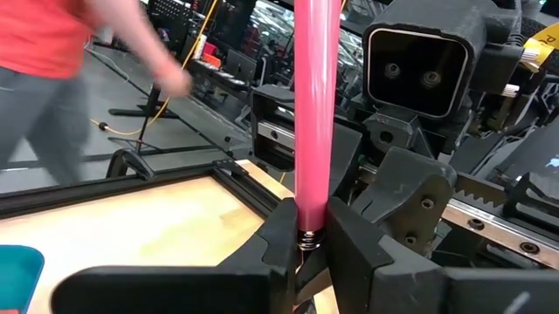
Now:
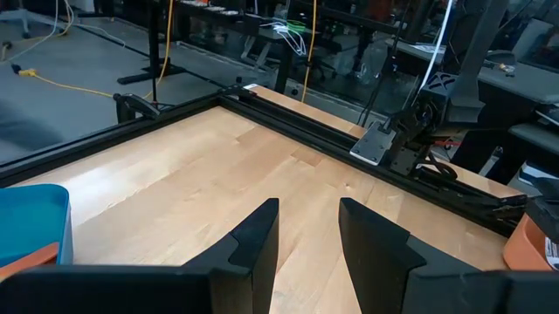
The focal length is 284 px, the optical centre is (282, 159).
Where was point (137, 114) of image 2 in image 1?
[130, 170]
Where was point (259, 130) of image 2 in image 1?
[244, 211]
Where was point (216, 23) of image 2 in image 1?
[221, 86]
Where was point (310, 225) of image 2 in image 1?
out of view
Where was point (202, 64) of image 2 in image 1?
[196, 115]
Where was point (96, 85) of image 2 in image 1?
[86, 109]
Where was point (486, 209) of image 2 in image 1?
out of view
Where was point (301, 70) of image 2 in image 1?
hidden
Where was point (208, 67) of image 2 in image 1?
[201, 120]
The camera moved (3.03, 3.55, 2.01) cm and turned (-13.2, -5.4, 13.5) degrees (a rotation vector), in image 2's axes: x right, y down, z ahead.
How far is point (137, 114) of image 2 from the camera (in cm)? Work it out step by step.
Match in image 1: (130, 170)
Lens distortion: small
Without the rotation = (130, 170) rotated by (13.2, 5.4, -13.5) degrees = (161, 137)
Parallax in x = 161 - 137 = 24 px
Pixels from centre = 161 - 282 = -121 px
Depth = (focal length · move right - pixels from centre · move ahead) / parallax = (284 · 3.03 - (-121) · 2.01) / 24 = (860.52 - (-243.21)) / 24 = 1103.73 / 24 = 46.0 cm
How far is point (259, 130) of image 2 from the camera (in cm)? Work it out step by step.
Match in image 1: (244, 211)
Lens distortion: small
Without the rotation = (244, 211) rotated by (13.2, 5.4, -13.5) degrees = (277, 150)
Parallax in y = 150 - 130 = 20 px
Pixels from centre = 150 - 159 = -9 px
Depth = (focal length · move down - pixels from centre · move ahead) / parallax = (284 · 3.55 - (-9) · 2.01) / 20 = (1008.2 - (-18.09)) / 20 = 1026.29 / 20 = 51.3 cm
